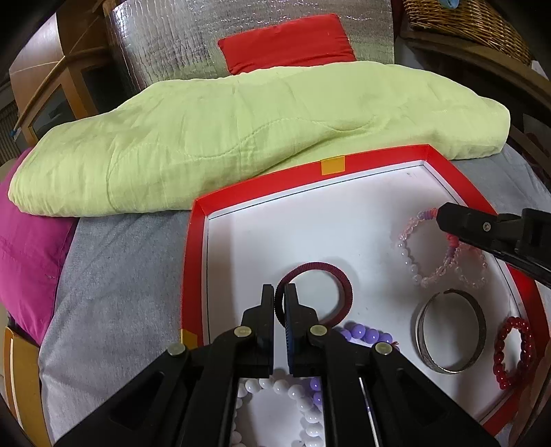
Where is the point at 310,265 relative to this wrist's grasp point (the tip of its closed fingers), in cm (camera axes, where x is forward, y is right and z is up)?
(1.8, 2.6, 1.4)

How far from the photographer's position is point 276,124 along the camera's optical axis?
18.4 centimetres

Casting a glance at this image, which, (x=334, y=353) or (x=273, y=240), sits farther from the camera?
(x=273, y=240)

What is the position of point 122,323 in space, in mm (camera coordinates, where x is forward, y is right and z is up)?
(151, -146, -84)

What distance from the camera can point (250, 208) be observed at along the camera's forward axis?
200 millimetres

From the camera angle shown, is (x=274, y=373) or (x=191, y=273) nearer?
(x=274, y=373)

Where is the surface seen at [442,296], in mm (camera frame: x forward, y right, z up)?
(111, 119, -43)

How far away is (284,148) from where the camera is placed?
0.190 m

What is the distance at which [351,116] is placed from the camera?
18.7 cm

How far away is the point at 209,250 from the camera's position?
0.181 metres

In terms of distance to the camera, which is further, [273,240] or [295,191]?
[295,191]

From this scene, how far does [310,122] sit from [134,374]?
0.929 ft

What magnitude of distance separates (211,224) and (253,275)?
0.239ft

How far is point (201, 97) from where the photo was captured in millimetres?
205

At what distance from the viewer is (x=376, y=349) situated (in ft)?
0.216

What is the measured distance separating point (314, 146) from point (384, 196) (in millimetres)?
86

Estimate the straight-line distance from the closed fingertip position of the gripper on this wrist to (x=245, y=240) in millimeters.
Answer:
63

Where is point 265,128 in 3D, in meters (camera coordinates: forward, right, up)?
(0.183, -0.009, 0.103)

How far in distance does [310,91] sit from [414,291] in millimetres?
218

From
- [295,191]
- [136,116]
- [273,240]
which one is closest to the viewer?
[273,240]

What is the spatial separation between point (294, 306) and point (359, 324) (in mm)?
51

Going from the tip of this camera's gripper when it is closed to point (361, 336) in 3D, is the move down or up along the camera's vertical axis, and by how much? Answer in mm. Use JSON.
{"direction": "down", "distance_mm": 26}

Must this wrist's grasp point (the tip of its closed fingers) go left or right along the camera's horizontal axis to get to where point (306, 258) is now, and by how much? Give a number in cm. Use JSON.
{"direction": "right", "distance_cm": 2.4}

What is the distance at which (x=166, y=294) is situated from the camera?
165 millimetres

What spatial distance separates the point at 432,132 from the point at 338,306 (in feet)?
0.738

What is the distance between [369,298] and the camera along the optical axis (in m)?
0.128

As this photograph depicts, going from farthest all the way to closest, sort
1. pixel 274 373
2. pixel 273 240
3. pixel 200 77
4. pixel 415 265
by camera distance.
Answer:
pixel 200 77, pixel 273 240, pixel 415 265, pixel 274 373
